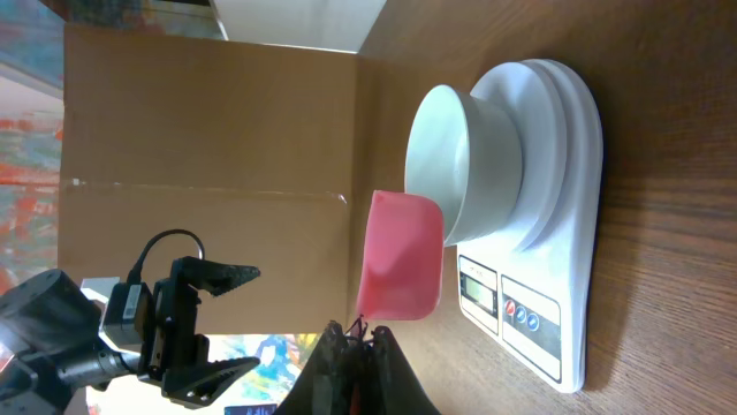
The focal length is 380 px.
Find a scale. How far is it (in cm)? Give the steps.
Location: (525, 264)
Edge pixels: (517, 358), (541, 60)
Span in pixels = √((541 − 517)² + (358 − 60)²) = 299 px
Real span ≈ 21.6 cm
Distance from the camera = focal length × real span / span in pixels = 380 × 21.6 / 299 = 27.5 cm
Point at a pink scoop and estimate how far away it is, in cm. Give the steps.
Location: (403, 243)
Edge pixels: (396, 319), (411, 195)
Span in pixels = √((411 − 396)² + (319 − 195)²) = 125 px
Real span ≈ 3.7 cm
Distance from the camera = focal length × real span / span in pixels = 380 × 3.7 / 125 = 11.2 cm
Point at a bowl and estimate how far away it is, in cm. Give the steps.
Location: (485, 190)
Edge pixels: (450, 244), (475, 99)
Span in pixels = √((475 − 450)² + (244 − 99)²) = 147 px
Real span ≈ 9.6 cm
Distance from the camera = focal length × real span / span in pixels = 380 × 9.6 / 147 = 24.8 cm
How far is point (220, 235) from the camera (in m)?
1.039
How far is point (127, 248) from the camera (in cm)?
99.4
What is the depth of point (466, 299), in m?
0.359
